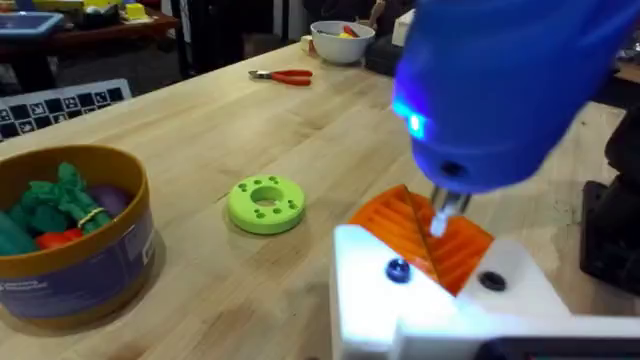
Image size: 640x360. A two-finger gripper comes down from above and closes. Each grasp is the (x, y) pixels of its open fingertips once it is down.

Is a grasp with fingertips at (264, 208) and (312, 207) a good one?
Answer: Yes

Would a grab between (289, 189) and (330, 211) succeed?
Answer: No

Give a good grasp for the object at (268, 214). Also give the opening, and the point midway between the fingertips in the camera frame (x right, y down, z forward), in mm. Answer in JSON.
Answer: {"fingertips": [[223, 202], [283, 237]], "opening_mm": 90, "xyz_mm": [-72, 40, 404]}

